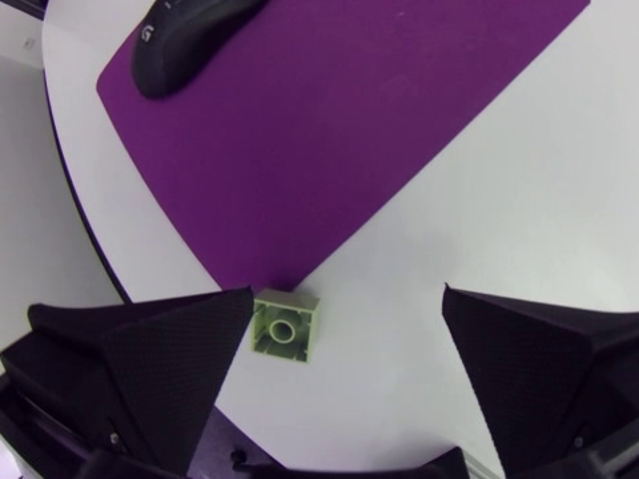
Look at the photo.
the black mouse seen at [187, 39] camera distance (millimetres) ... 137
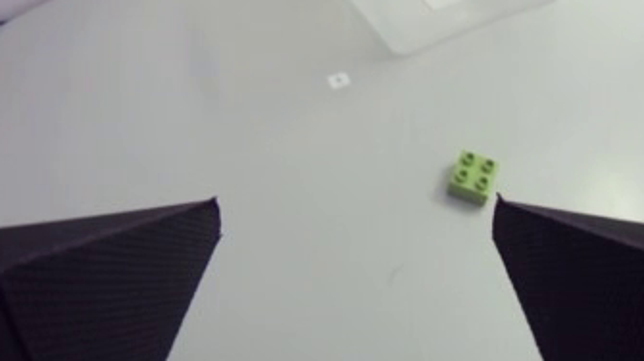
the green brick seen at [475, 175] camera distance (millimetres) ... 316
